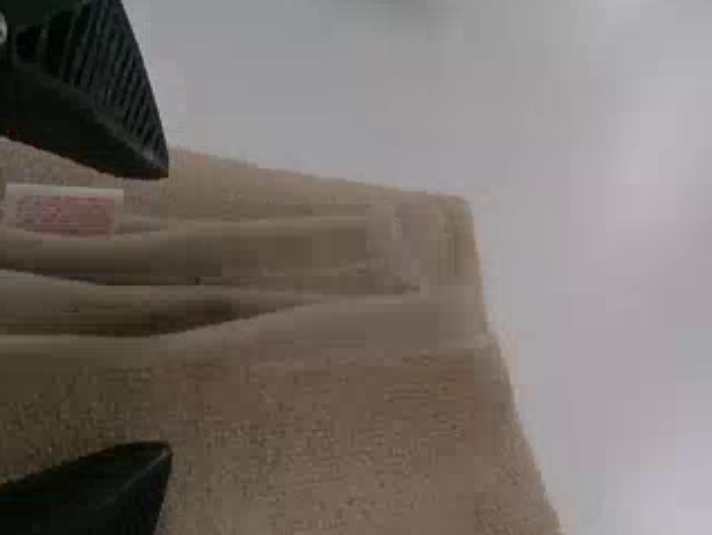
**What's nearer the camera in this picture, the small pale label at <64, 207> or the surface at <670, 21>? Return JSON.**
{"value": "small pale label at <64, 207>"}

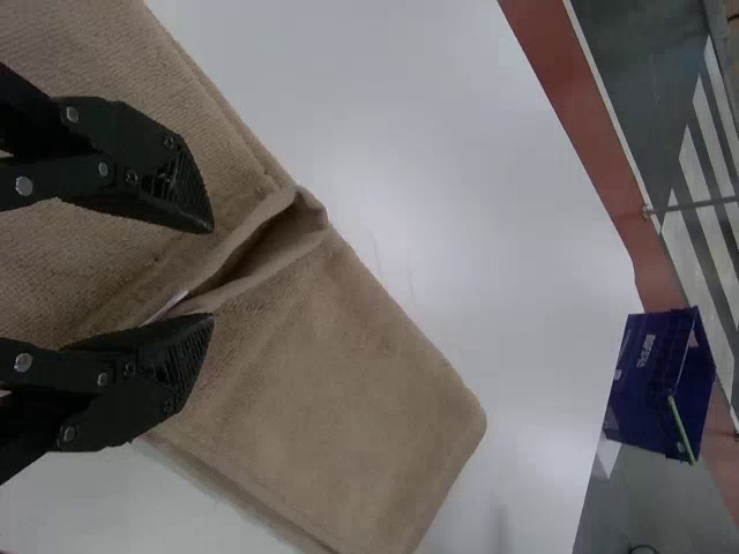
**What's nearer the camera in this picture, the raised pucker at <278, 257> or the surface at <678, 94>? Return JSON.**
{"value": "raised pucker at <278, 257>"}

